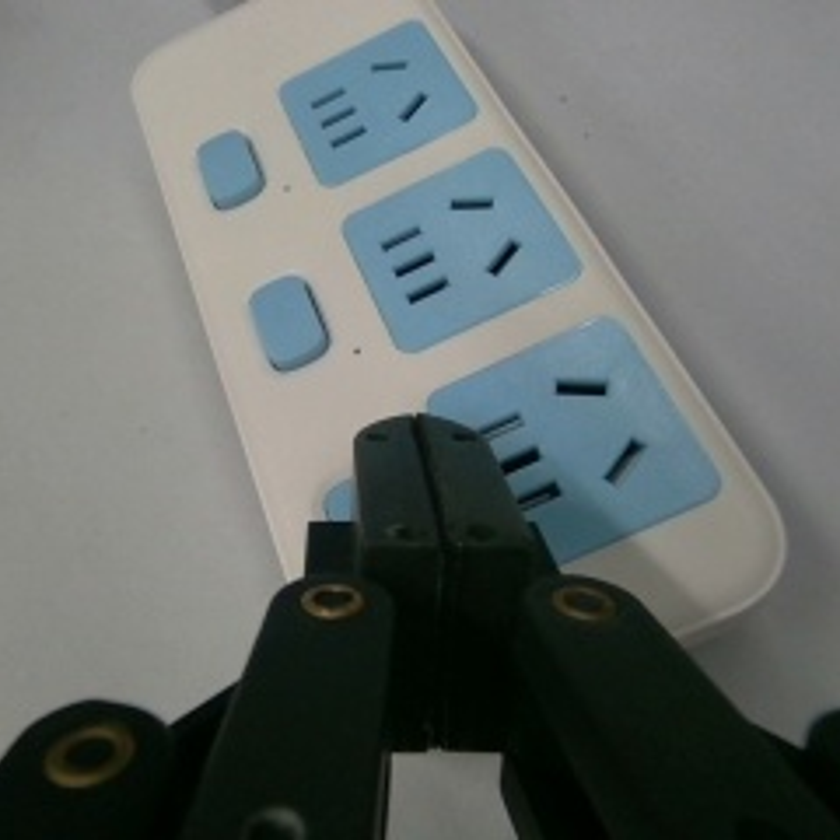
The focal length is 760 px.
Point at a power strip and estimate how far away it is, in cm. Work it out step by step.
Location: (411, 288)
Opposite edges: (253, 462), (590, 236)
Apparent size = √((590 - 253)² + (462 - 236)²) = 406 px
Real size ≈ 7.0 cm
Depth = focal length × real size / apparent size = 760 × 7.0 / 406 = 13.1 cm
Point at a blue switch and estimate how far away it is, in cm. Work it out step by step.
Location: (281, 306)
Opposite edges: (261, 332), (321, 312)
Apparent size = √((321 - 261)² + (332 - 312)²) = 63 px
Real size ≈ 1.1 cm
Depth = focal length × real size / apparent size = 760 × 1.1 / 63 = 13.3 cm
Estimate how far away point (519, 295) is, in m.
0.129
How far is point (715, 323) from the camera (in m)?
0.149
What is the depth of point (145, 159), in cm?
21.1
